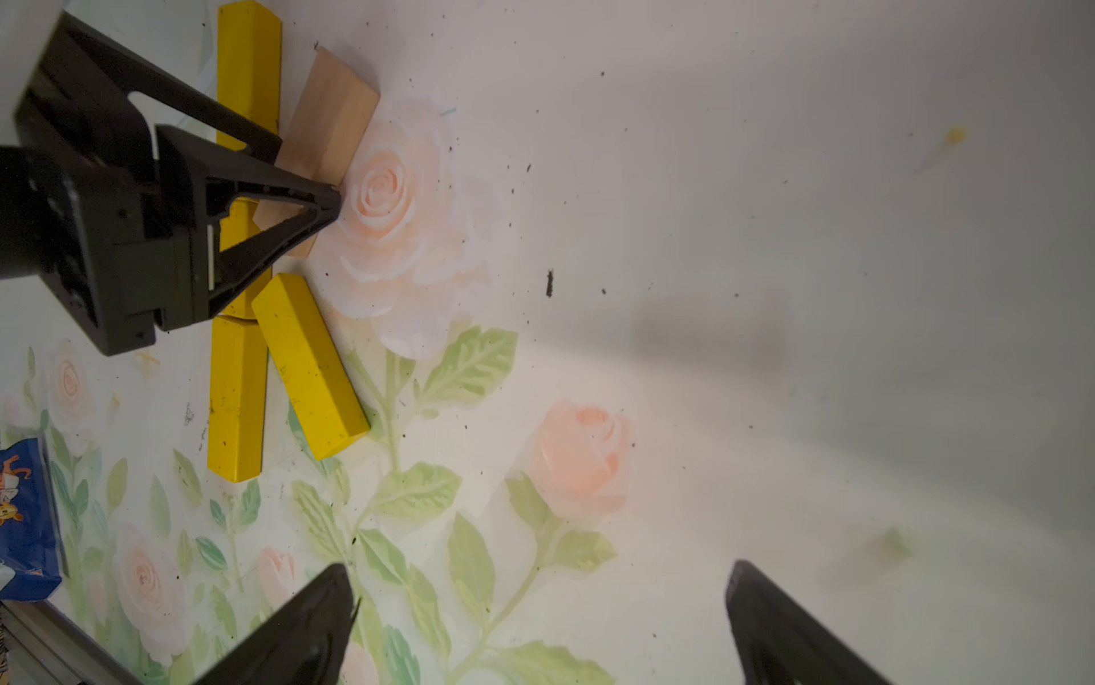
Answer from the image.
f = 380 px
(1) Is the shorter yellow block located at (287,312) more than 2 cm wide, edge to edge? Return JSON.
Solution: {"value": true}
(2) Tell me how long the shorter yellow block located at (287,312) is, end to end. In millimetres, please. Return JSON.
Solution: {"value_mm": 94}
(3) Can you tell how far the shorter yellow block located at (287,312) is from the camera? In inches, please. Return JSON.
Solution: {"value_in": 8.0}
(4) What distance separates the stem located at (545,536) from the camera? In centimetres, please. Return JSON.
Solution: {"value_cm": 17.2}
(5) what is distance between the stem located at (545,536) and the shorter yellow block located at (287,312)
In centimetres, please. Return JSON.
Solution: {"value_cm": 17.0}
